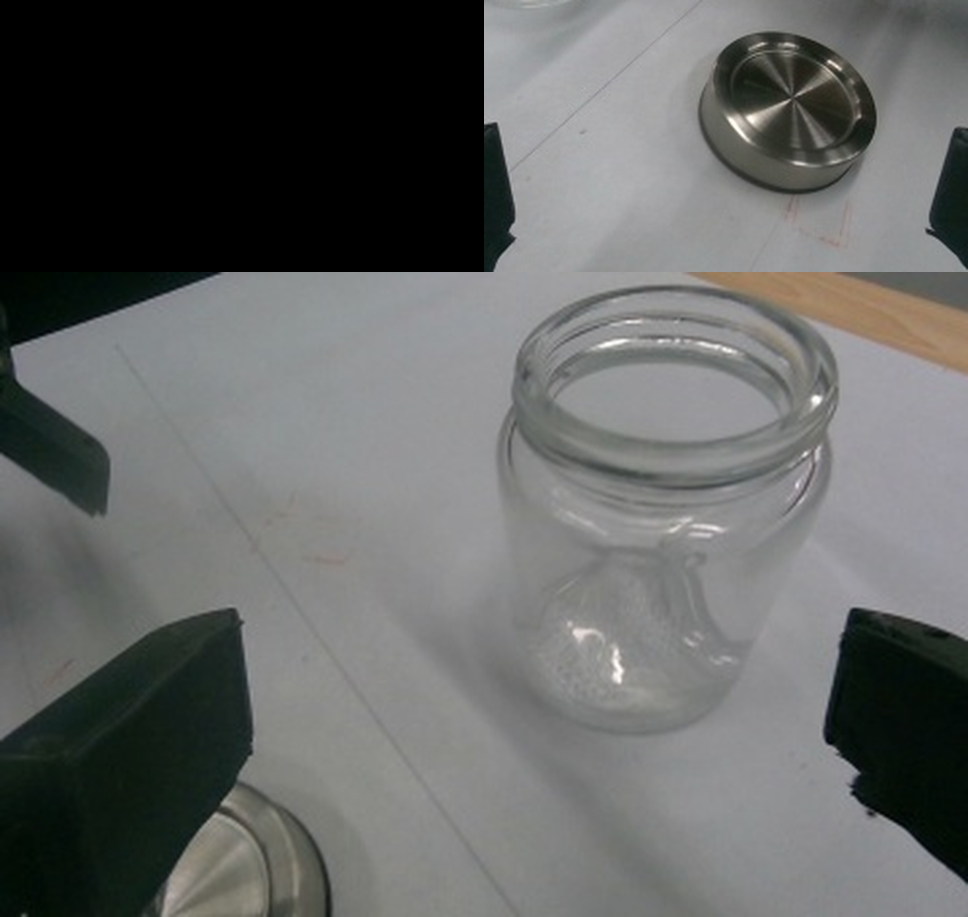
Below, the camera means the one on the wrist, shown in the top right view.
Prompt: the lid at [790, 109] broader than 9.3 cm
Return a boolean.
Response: false

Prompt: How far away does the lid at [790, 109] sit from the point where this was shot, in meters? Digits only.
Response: 0.172

